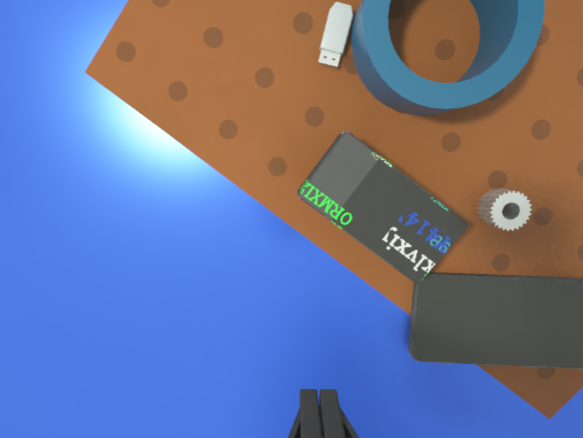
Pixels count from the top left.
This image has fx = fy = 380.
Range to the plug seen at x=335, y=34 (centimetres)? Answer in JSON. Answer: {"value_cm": 26.6}
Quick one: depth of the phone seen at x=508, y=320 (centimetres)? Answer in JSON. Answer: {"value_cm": 30.5}
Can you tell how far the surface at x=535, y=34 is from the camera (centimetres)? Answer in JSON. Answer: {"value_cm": 22.9}
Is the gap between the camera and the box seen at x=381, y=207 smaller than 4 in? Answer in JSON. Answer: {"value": false}
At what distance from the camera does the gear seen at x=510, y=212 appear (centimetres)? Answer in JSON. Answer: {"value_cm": 28.7}
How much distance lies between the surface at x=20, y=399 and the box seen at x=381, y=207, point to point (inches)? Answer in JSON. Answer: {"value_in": 13.9}
